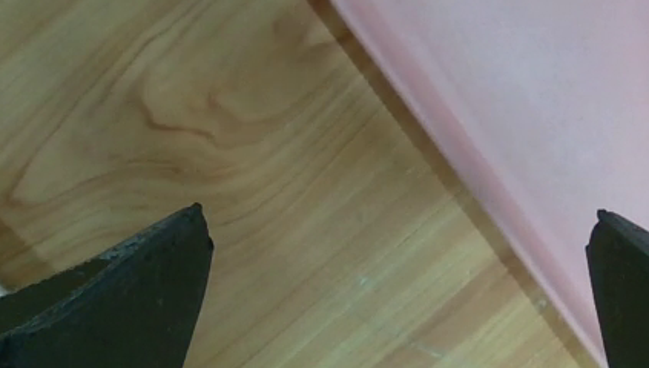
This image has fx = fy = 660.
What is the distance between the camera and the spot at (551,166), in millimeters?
188 mm
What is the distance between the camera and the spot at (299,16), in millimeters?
173 mm
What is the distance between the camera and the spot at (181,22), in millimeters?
171 mm
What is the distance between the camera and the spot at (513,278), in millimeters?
197 mm
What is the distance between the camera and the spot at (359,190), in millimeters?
187 mm
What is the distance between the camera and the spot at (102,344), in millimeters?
101 mm
